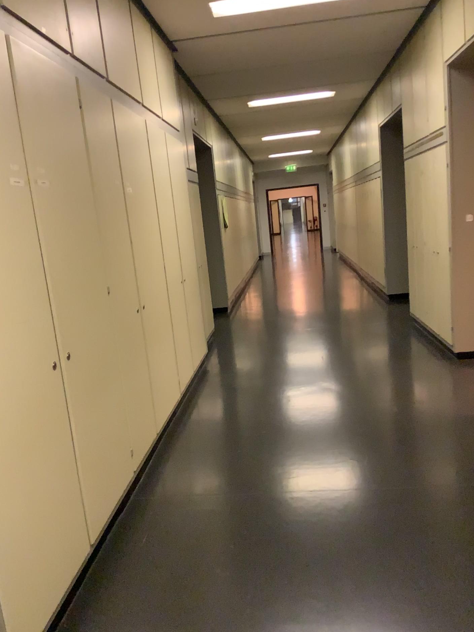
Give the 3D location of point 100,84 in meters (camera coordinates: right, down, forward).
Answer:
(-0.72, -1.23, 2.82)

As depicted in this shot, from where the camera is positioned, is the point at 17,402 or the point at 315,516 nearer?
the point at 17,402

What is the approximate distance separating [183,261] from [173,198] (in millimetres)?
550

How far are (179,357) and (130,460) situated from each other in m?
1.42

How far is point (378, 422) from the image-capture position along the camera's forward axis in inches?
138

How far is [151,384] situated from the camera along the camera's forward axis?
334 centimetres

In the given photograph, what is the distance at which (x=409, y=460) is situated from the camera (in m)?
2.96

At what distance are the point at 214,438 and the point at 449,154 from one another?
2.86m

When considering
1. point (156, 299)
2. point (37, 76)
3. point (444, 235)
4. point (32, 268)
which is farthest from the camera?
point (444, 235)

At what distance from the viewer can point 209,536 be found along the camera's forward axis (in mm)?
2465

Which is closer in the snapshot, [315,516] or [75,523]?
[75,523]

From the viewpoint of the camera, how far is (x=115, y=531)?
255cm

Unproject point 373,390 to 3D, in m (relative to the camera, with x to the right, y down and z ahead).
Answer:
(1.05, 0.57, 4.10)

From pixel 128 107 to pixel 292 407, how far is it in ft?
7.66

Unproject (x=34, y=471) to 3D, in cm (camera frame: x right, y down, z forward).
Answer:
(-69, 53, 182)

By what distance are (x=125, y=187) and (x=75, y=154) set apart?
0.72 metres

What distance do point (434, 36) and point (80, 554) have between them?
14.9 feet

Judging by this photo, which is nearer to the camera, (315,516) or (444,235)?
(315,516)

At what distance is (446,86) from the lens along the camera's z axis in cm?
418

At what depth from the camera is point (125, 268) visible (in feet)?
9.74

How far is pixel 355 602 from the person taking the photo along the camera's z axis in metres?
1.97

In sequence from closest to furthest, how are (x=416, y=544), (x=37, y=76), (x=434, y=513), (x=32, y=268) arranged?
(x=32, y=268)
(x=37, y=76)
(x=416, y=544)
(x=434, y=513)

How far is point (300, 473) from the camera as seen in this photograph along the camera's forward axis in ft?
9.69
